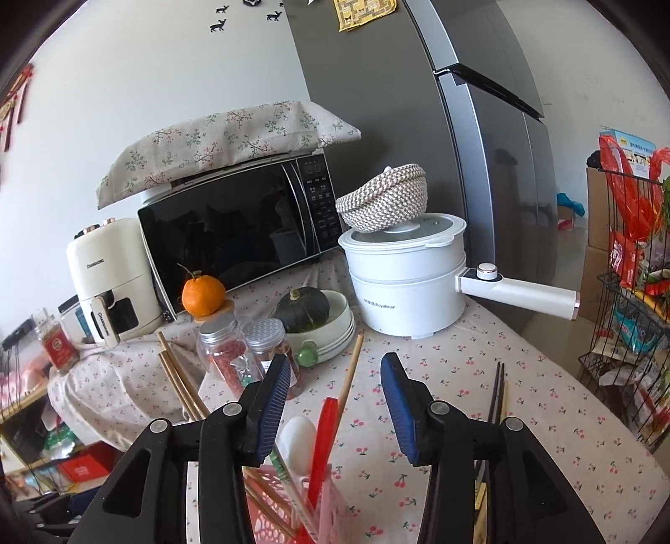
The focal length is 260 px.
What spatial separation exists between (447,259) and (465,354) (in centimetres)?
15.4

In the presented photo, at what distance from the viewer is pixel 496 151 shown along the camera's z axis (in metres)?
0.42

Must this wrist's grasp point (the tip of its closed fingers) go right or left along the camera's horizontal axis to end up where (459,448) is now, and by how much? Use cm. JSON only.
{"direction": "right", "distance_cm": 3.3}

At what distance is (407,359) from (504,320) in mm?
419

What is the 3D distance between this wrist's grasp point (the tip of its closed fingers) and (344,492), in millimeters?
201

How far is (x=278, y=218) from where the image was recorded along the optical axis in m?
0.55

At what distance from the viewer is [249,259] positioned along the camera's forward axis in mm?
541

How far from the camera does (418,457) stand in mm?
62

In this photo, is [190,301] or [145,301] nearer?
[190,301]

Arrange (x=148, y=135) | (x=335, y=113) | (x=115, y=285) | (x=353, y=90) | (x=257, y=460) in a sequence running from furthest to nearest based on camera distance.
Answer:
(x=335, y=113) > (x=353, y=90) > (x=115, y=285) > (x=148, y=135) > (x=257, y=460)

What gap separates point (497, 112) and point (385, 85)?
11.43 inches

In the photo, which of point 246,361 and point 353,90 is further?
point 353,90

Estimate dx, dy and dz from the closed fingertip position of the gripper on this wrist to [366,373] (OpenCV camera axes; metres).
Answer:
(0.045, 0.088, 0.265)

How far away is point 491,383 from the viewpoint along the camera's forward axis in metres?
0.30

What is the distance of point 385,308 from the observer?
42.0 cm

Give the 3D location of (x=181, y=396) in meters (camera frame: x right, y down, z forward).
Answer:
(-0.113, 0.075, 0.153)

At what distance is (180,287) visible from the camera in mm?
469

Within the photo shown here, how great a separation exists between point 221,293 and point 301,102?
464 mm

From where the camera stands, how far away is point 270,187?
1.691 ft

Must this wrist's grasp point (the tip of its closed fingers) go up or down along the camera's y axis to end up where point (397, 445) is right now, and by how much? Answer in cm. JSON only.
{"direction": "down", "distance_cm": 14.4}

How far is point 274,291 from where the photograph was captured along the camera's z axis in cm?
62.2

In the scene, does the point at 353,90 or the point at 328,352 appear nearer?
the point at 328,352

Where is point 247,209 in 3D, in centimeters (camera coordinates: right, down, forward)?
(-18.9, -18.1, 50.5)

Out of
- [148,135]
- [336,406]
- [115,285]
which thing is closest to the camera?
[336,406]

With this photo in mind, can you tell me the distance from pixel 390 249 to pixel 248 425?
1.075 feet

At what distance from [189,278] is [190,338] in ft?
0.48

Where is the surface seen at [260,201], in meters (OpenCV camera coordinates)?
(-0.165, -0.200, 0.514)
